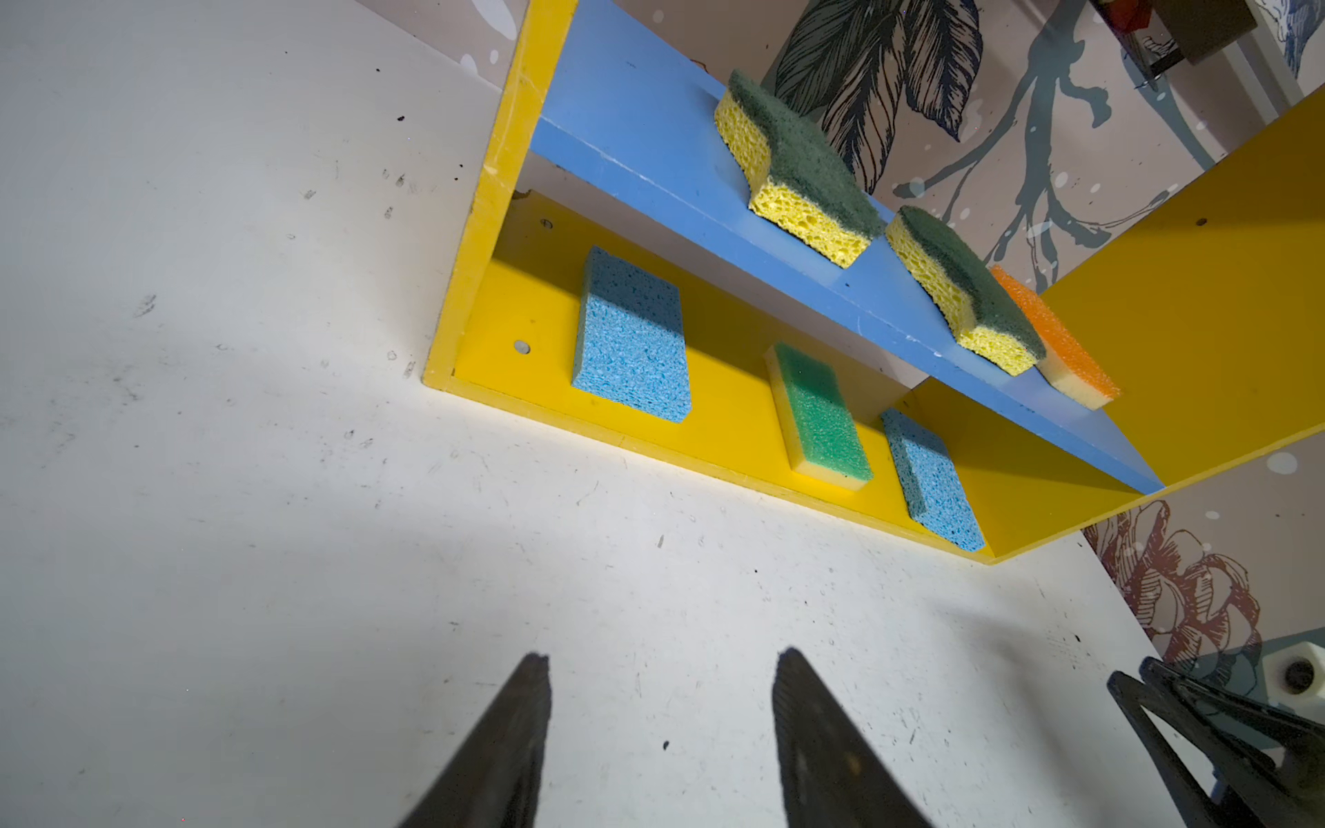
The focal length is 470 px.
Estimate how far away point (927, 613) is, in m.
0.35
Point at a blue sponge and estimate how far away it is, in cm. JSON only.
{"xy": [632, 369], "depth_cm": 28.8}
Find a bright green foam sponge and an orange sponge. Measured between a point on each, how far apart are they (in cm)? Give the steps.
Bright green foam sponge: pixel (825, 452), depth: about 34.1 cm
Orange sponge: pixel (1070, 369), depth: about 32.6 cm
Offset in the image plane: about 17.5 cm
Depth offset = 34.1 - 32.6 = 1.5 cm
Straight-line distance = sqrt(offset in the image plane^2 + depth offset^2) = sqrt(17.5^2 + 1.5^2) = 17.6 cm
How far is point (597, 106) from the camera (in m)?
0.18
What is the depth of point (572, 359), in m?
0.29
